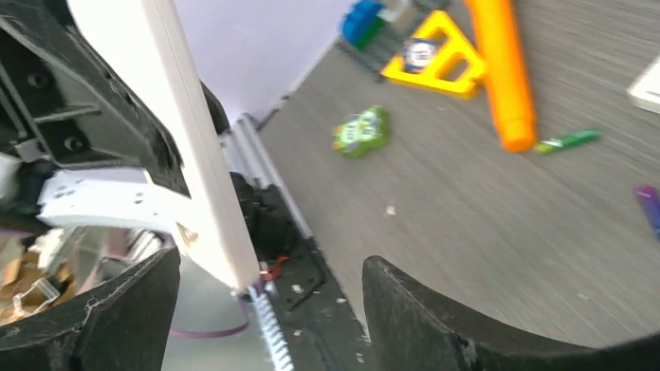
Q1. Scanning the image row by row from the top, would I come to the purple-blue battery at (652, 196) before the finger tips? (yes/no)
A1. yes

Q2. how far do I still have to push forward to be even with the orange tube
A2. 26.6 cm

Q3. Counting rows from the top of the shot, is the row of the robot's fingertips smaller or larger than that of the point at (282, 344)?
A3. smaller

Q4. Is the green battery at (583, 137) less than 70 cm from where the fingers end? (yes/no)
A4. yes

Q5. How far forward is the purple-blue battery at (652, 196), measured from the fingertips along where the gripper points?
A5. 11.3 cm

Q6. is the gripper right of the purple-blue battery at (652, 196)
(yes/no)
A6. no

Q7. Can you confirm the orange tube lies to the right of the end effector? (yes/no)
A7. yes

